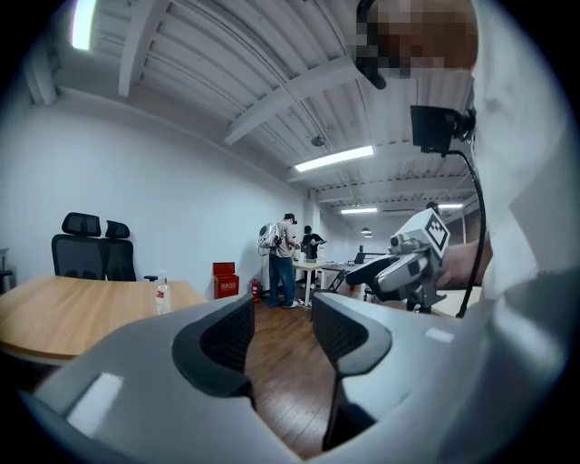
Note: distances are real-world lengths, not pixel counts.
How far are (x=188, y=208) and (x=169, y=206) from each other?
0.203 meters

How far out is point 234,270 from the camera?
172.7 centimetres

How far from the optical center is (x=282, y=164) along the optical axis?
2453 millimetres

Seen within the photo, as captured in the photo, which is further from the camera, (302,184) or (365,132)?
(302,184)

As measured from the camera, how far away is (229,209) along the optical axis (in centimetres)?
167.5

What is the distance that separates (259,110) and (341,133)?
1.164m

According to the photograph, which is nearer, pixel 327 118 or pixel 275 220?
pixel 327 118

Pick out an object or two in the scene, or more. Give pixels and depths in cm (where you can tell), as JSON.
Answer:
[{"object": "bottle", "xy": [162, 294]}, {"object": "red box", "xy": [225, 278], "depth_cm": 150.7}]

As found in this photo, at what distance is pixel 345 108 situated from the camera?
123.7 cm

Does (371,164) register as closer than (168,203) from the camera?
No

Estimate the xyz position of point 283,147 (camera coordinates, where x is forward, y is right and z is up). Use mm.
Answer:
(2005, -99, 1343)

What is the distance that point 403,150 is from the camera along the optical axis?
1.559 meters

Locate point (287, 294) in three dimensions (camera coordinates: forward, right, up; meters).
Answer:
(1.731, -0.022, -0.869)

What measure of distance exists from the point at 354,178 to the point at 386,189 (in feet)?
2.763

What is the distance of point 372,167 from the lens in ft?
7.286

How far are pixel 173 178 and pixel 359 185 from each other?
3.467 meters

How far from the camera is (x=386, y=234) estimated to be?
11.850 feet

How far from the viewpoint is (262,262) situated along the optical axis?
212.2 cm
